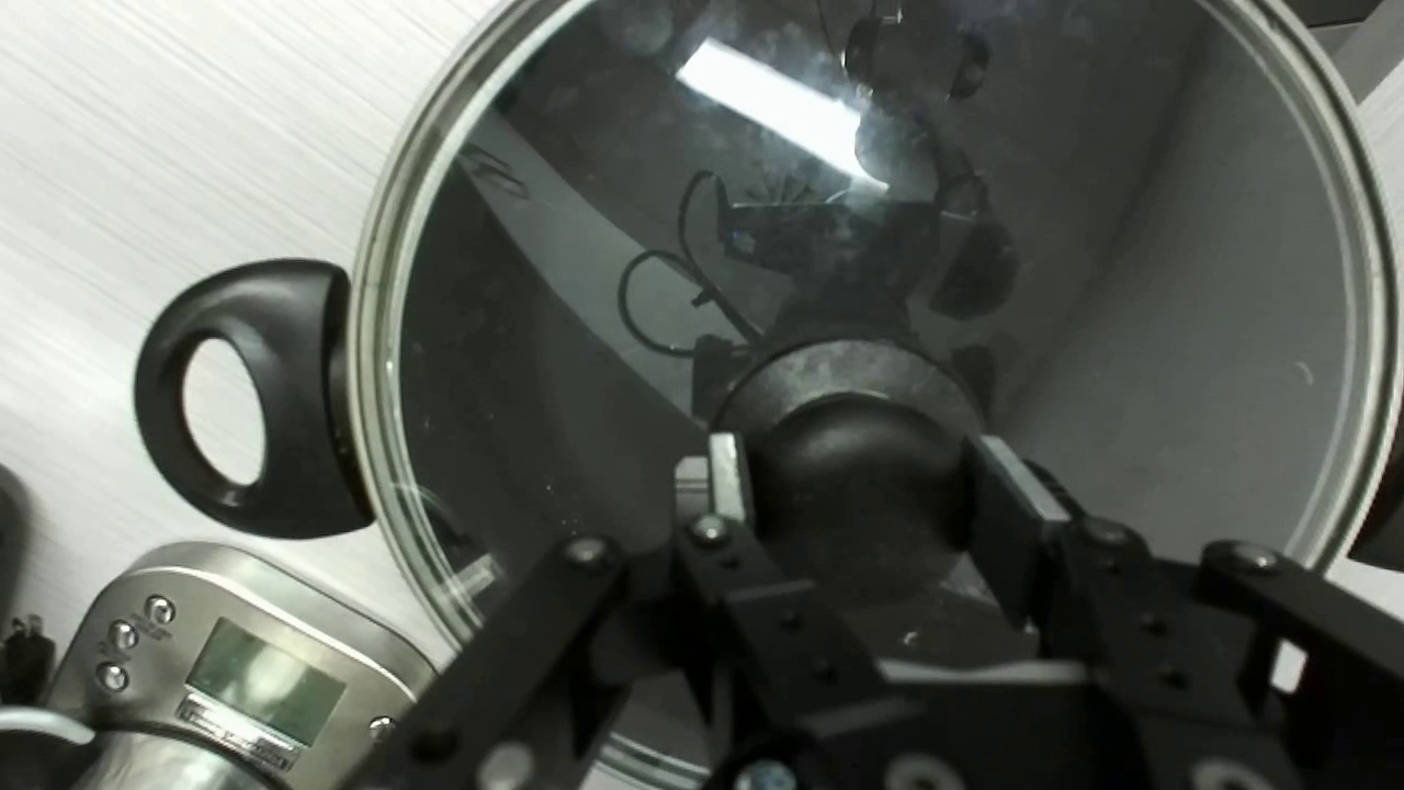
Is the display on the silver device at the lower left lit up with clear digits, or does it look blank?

The display looks blank, with no clear digits showing.

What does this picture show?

A black gripper is positioned around the dark knob of a round, metal-rimmed glass lid on a pale surface, with a black loop handle to the left and a silver device with a display at the lower left.

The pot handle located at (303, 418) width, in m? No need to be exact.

0.06

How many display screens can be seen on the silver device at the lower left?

One screen

